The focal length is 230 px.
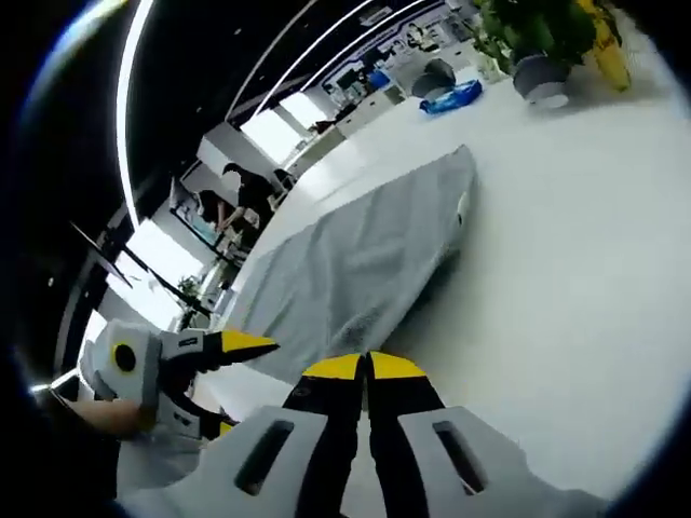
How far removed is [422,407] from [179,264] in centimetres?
503.9

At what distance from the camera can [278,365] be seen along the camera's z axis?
0.278m

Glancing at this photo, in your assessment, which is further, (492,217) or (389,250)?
(389,250)

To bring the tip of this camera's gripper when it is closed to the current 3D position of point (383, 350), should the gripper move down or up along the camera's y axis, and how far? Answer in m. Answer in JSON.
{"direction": "down", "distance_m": 0.032}

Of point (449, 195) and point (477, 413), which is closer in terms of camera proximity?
point (477, 413)

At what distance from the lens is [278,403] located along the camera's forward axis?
0.228 meters

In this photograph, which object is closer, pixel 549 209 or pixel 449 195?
pixel 549 209

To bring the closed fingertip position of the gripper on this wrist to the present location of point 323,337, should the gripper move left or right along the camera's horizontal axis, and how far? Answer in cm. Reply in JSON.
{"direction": "left", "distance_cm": 5.2}

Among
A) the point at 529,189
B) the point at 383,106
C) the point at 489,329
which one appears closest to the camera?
the point at 489,329

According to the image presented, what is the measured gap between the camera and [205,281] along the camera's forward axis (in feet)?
8.212

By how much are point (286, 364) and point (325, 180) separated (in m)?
0.636

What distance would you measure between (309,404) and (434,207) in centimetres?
23.3

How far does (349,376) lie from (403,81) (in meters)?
2.876

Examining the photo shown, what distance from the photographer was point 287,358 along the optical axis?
0.889 ft

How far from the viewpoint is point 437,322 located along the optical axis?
16.9 cm

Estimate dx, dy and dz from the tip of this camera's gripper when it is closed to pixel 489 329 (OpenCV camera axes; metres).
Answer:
(0.080, -0.001, 0.007)

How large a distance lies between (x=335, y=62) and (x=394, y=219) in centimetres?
667.9

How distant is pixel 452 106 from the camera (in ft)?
1.352

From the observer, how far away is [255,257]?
0.810 metres

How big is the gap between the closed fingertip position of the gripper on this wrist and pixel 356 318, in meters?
0.085

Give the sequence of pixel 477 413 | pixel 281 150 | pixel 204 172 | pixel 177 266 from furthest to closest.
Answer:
1. pixel 281 150
2. pixel 204 172
3. pixel 177 266
4. pixel 477 413

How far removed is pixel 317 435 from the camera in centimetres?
5.0

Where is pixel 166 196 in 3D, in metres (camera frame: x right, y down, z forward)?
(-4.223, -1.209, 3.605)

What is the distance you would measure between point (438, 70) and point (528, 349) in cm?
65.6

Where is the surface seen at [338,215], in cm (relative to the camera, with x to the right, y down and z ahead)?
(-3.9, -7.1, 43.9)

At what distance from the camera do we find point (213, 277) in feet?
6.665

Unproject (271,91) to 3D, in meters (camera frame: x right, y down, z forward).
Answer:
(-2.170, -4.017, 4.367)
